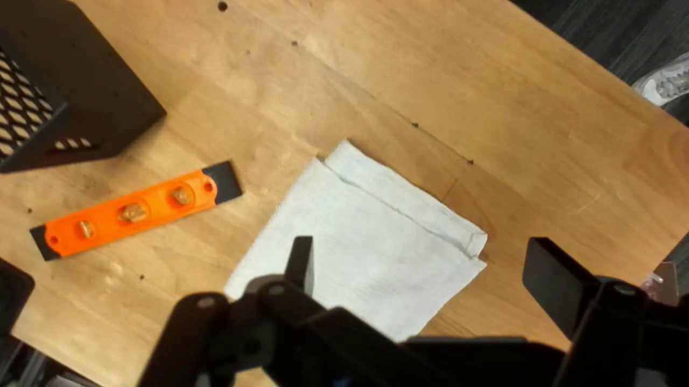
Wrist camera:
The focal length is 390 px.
The spot at 168,359: less than 20 cm from camera? Reply YES or NO. YES
Can you see whether the spot at 386,371 or the spot at 215,129 is farther from the camera? The spot at 215,129
The spot at 192,203 — depth? ~40.5 cm
What is the direct line distance between the spot at 157,74 and the spot at 192,203? ~13.4 cm
Give me the depth of the spot at 157,74. ~39.7 cm
What's the distance from my viewpoint to the spot at 264,96? ~39.7 cm
What's the camera depth reading for the spot at 162,76? ~39.7 cm
Now find how far the spot at 168,359 is from the spot at 386,371. ~4.8 cm
